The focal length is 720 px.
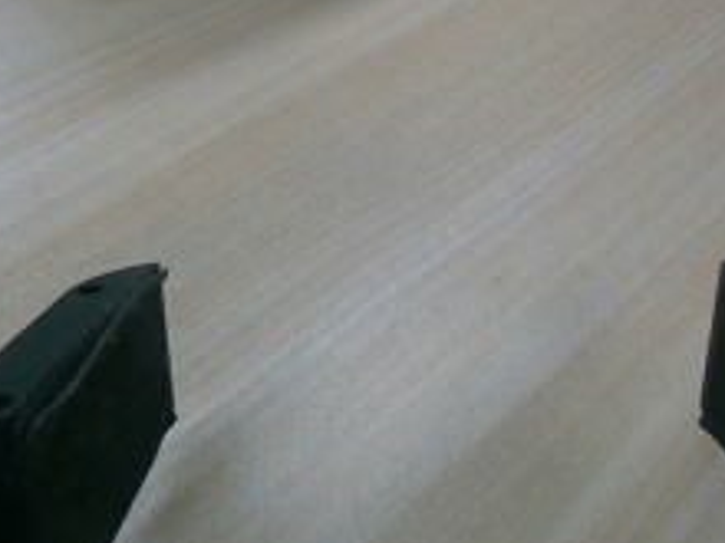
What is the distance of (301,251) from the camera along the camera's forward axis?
0.138m

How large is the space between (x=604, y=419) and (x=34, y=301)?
10.3 cm

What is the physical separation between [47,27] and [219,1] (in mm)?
40

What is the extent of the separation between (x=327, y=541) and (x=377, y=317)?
0.040 meters

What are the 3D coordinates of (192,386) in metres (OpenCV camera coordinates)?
(-0.029, 0.020, 0.123)

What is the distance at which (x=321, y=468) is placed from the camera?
0.117 metres

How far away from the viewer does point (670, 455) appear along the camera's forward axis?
121 mm

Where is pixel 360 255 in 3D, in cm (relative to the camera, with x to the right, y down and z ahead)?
(0.0, -0.3, 13.8)

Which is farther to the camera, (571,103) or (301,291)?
(571,103)

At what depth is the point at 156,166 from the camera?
146 mm

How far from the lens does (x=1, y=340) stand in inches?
4.94

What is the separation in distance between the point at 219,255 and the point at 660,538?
0.298 ft

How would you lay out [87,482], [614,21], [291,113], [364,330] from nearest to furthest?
[87,482] → [364,330] → [291,113] → [614,21]

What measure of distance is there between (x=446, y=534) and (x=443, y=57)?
107 millimetres

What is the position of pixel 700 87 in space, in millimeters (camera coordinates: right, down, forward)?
(81, -44, 167)

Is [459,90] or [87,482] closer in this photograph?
[87,482]

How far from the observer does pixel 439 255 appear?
13.9cm

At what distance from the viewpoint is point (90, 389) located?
0.073m

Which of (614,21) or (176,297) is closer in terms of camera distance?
(176,297)

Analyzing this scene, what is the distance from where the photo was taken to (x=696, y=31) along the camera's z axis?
177 mm

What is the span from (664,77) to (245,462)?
130mm

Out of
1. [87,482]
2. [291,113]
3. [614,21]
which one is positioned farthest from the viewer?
[614,21]

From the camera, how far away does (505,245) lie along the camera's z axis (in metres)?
0.141
